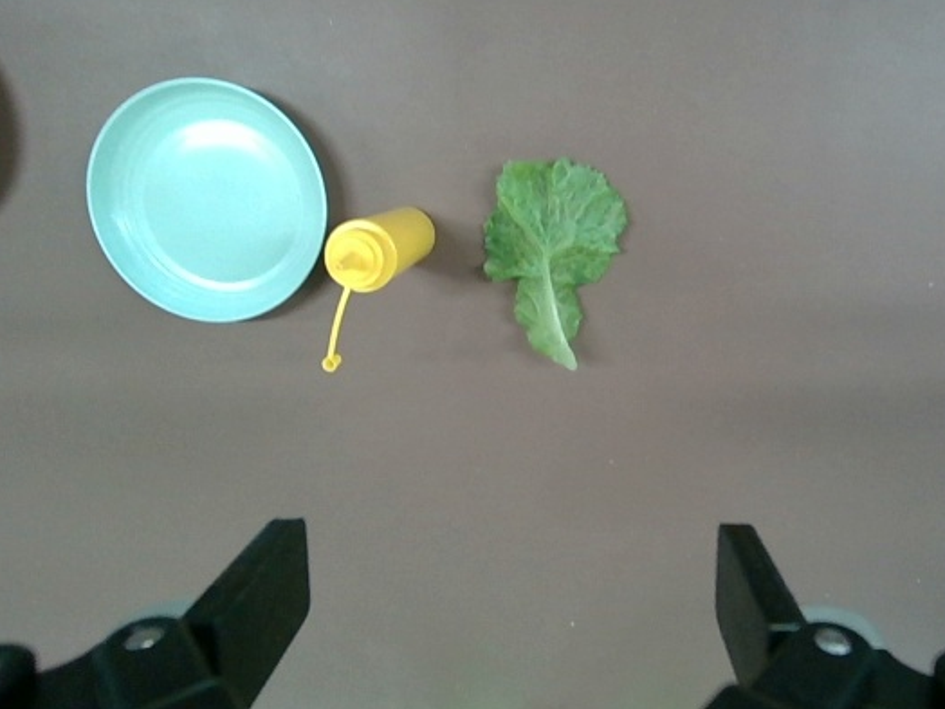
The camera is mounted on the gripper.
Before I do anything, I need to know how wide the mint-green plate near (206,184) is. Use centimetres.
19.6 cm
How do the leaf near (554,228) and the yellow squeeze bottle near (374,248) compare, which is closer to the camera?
The yellow squeeze bottle
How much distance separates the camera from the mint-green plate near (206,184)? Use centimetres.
58.2 cm
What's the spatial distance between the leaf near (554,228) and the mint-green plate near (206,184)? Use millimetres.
295 mm
